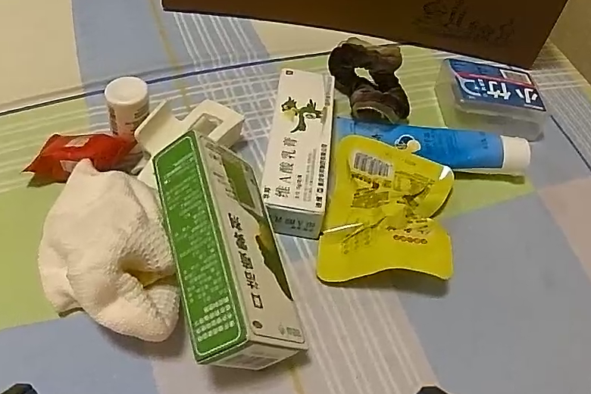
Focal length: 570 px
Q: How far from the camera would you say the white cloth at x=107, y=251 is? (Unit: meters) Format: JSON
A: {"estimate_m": 0.289}
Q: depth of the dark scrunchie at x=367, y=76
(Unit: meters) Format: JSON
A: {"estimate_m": 0.446}
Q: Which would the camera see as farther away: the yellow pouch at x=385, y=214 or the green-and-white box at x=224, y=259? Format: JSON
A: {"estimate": "yellow pouch"}
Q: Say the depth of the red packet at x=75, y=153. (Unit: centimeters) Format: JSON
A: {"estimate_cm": 36.2}
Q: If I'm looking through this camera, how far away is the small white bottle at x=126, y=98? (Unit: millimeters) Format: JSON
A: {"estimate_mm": 367}
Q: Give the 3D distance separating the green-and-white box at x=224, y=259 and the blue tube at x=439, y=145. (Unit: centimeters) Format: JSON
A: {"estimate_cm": 22.0}
